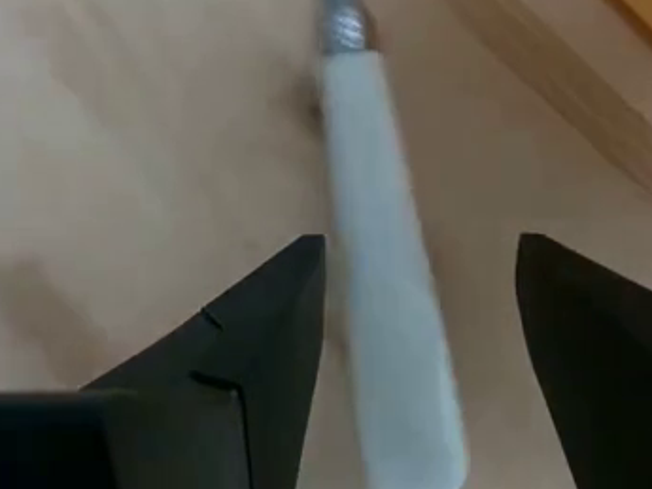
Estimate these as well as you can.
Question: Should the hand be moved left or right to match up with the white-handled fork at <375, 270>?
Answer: left

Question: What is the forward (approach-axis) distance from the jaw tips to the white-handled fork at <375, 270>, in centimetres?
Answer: 0.5 cm

